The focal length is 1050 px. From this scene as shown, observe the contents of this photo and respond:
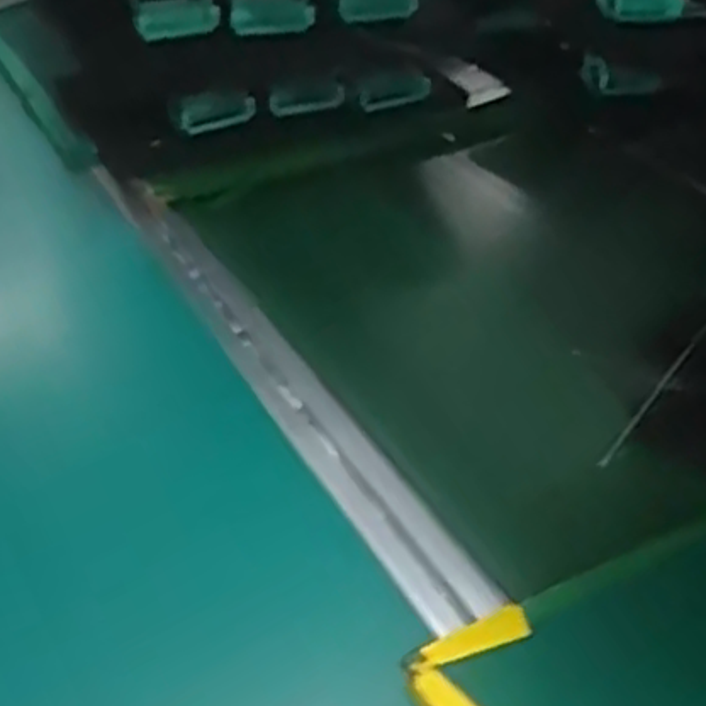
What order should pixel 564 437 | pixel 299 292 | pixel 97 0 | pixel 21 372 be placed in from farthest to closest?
pixel 21 372 → pixel 97 0 → pixel 299 292 → pixel 564 437

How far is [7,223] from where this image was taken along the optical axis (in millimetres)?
1001

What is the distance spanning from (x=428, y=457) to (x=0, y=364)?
578mm

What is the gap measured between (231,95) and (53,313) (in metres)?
0.30

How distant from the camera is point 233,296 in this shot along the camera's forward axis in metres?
0.84

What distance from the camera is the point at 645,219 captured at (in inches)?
30.86

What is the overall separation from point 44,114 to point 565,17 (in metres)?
0.56

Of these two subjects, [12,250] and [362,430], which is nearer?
[362,430]

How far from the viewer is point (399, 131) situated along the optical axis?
1.02 metres

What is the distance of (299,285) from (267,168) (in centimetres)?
18.9

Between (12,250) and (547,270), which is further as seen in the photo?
(12,250)

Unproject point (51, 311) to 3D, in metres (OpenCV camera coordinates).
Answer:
(-0.315, -0.043, 1.101)

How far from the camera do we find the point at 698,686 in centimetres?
50.4

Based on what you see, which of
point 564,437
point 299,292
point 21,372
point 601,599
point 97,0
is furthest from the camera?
point 21,372

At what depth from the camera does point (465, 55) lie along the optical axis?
1.10m

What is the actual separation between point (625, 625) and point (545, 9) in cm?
78.6

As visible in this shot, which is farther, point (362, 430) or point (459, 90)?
point (459, 90)

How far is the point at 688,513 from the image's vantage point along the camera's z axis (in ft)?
1.91

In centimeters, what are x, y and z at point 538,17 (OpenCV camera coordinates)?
(19.9, -36.0, 113.1)

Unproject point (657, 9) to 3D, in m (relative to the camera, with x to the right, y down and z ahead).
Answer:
(0.306, -0.345, 1.057)

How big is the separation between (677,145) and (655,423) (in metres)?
0.43

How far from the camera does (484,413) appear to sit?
0.76 meters

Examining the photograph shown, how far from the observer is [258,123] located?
100.7cm
